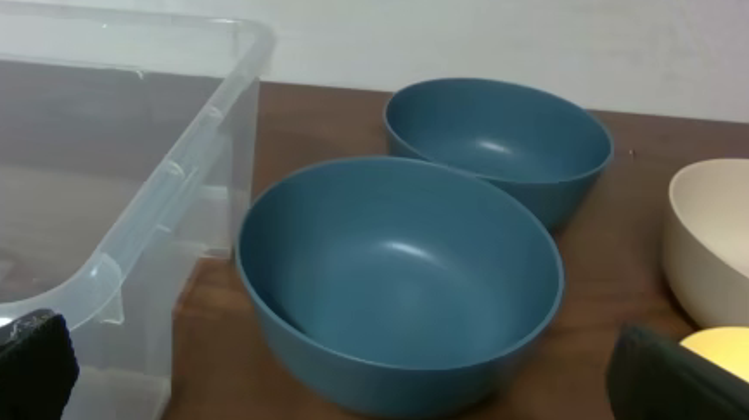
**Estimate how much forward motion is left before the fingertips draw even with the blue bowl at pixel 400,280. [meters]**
The blue bowl at pixel 400,280: 0.221 meters.

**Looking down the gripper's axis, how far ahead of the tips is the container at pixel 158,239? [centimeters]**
The container at pixel 158,239 is 9.9 centimeters ahead.

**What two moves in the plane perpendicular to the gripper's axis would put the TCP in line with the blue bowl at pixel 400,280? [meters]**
You'd move 0.042 meters right and 0.148 meters down.

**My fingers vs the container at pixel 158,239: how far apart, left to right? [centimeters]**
6.3 centimeters left.

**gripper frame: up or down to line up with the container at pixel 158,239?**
Shift down.

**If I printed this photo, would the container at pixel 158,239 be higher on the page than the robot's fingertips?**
Yes.

